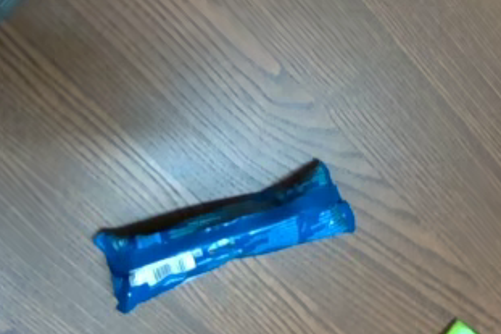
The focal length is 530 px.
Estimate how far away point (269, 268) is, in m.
0.436
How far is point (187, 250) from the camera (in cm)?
37.8
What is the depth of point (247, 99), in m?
0.417
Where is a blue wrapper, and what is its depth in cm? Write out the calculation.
Location: (295, 213)
Opposite edges: (112, 272), (336, 192)
Apparent size = sqrt((336 - 112)^2 + (272 - 192)^2) = 238 px
Physical size ≈ 18.0 cm
Distance from the camera = focal length * physical size / apparent size = 530 * 18.0 / 238 = 40.1 cm
